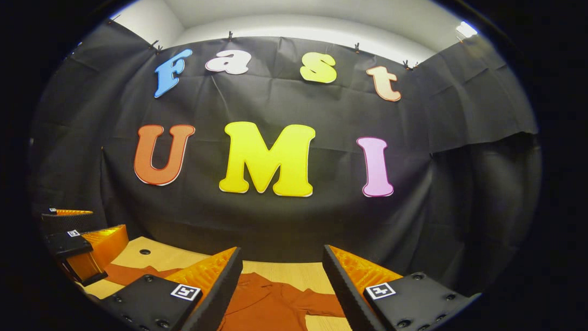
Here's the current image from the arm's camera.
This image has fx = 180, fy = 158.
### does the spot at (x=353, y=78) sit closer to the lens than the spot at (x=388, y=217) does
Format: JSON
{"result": false}

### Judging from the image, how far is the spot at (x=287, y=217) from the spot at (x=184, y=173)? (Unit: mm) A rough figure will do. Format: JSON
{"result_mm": 453}

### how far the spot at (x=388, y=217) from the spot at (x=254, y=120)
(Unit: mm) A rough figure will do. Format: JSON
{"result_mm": 777}

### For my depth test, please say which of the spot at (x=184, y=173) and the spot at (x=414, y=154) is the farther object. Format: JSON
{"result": "spot at (x=414, y=154)"}

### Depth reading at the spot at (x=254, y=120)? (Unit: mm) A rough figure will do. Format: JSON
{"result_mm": 680}

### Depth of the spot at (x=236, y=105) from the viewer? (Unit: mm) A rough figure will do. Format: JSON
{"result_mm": 677}

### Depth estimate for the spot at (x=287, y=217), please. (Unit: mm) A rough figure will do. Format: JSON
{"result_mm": 630}

